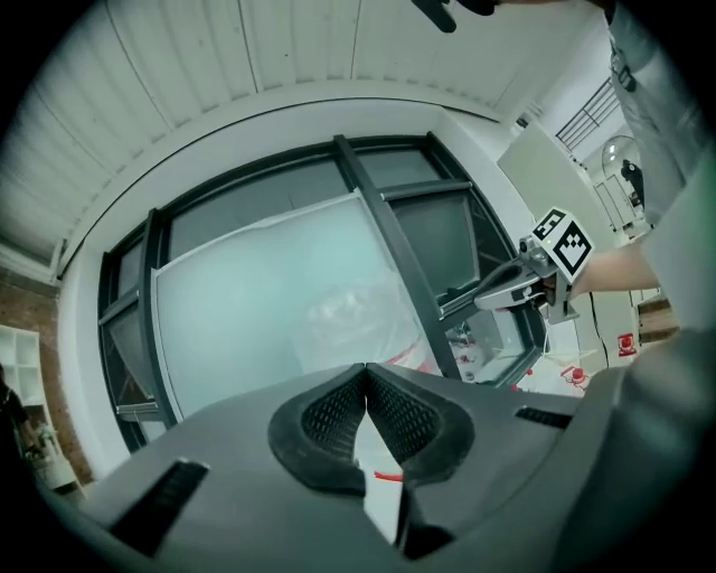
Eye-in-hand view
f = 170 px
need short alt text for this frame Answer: Fisheye gripper view of a dark-framed window
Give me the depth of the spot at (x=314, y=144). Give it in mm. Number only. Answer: 1084
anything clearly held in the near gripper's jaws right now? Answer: No, the jaws don't appear to be holding anything.
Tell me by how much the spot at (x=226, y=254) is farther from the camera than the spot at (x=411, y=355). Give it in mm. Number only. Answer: 591
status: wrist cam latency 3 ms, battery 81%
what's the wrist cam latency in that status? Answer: The wrist cam latency is 3 ms.
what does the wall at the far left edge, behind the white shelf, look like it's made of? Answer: It looks like brick.
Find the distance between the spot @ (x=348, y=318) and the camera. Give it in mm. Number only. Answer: 275
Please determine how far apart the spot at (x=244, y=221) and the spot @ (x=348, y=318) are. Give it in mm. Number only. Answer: 1215
